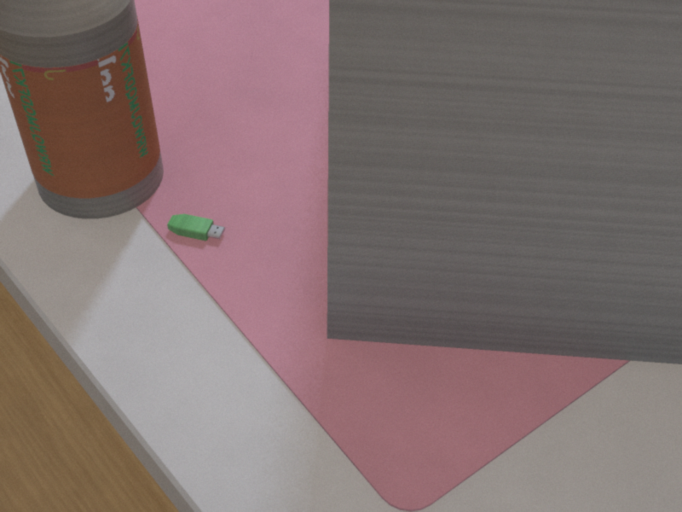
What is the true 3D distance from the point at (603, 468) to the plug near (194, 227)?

22.9 cm

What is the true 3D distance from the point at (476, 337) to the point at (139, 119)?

19.9 cm

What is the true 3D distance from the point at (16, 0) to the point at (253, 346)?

18.5 cm

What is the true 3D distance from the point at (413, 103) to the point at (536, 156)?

5.1 cm

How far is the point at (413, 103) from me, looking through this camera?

31.0 cm

